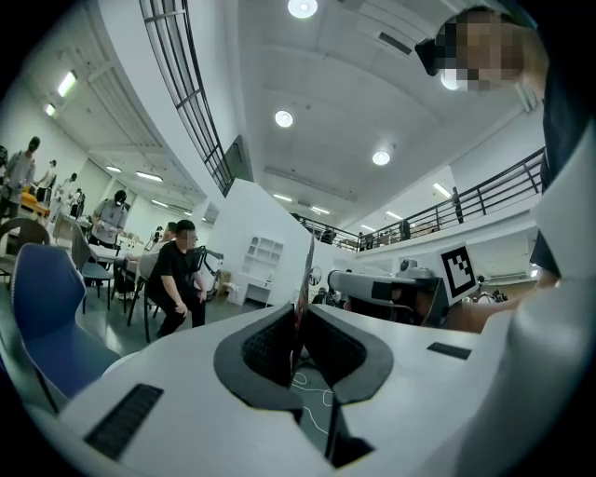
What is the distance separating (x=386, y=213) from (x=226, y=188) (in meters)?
8.966

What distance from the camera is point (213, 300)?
316.1 cm

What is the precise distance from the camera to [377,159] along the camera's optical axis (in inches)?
164.33

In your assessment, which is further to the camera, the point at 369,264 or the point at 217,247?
the point at 369,264

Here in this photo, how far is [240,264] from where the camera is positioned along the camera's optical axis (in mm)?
4207

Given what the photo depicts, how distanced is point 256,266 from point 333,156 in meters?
5.562

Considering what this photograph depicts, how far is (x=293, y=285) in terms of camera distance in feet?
15.323

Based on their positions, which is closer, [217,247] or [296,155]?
[217,247]

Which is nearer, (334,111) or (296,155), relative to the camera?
(334,111)

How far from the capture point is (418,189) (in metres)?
5.337

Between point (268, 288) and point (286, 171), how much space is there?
632.0 centimetres

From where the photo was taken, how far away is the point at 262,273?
4.319 metres

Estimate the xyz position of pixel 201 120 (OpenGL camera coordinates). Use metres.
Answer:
(-2.240, 2.690, -2.330)

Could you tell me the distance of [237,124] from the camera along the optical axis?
4.082 meters

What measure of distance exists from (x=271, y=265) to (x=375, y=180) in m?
6.131

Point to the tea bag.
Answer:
(307,271)

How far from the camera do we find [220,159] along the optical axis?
386.2cm

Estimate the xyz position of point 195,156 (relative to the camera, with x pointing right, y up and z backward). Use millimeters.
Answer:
(-2250, 1758, -2428)
